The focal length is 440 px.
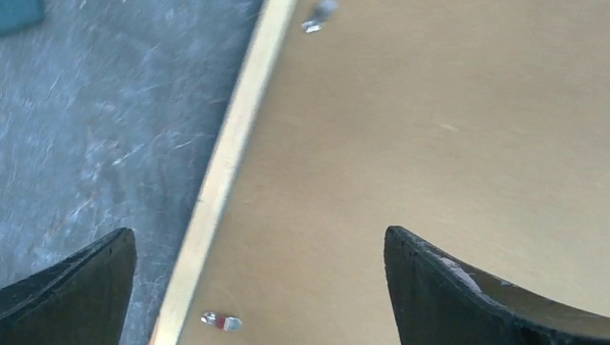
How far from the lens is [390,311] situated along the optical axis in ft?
0.863

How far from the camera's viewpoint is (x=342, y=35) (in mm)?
256

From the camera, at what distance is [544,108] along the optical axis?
0.880 feet

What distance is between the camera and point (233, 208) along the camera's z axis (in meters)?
0.252

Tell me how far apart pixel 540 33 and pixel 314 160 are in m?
0.149

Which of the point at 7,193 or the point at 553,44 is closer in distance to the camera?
the point at 7,193

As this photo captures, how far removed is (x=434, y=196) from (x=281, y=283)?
0.335 ft

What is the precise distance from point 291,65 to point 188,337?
17.0cm

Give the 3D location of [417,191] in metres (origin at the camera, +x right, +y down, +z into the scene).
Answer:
(0.064, 0.011, 0.262)

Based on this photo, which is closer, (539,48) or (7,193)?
(7,193)

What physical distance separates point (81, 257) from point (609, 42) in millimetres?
300

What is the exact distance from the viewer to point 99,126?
252 mm

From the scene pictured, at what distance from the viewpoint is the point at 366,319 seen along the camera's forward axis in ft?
0.858

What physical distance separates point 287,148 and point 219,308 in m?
0.102

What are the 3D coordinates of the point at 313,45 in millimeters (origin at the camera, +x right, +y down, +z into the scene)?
(4, -72, 254)

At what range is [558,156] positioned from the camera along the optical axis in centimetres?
27.0

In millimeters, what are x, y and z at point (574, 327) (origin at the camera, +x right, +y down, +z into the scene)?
(41, 23, 70)

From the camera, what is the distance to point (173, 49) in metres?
0.255

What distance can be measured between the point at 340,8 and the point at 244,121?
8.5 cm

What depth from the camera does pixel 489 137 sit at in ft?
0.871
